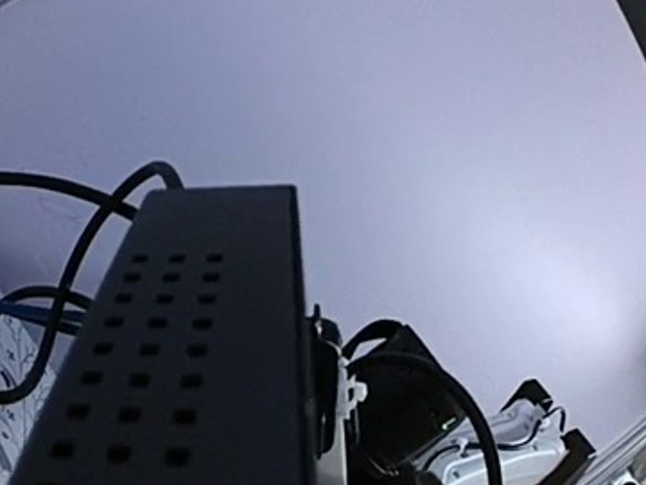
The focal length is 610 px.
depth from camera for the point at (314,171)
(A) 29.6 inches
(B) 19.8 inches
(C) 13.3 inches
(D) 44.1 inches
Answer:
A
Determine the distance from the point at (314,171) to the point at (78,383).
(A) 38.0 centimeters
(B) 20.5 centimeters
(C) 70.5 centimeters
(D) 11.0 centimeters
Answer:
C
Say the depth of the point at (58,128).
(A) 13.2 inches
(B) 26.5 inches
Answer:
B
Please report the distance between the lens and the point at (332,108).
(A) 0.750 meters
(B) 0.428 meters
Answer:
A
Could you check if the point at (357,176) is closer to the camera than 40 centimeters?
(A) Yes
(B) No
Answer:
B
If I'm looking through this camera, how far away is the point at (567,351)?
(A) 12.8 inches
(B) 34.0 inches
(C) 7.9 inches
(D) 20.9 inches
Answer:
B
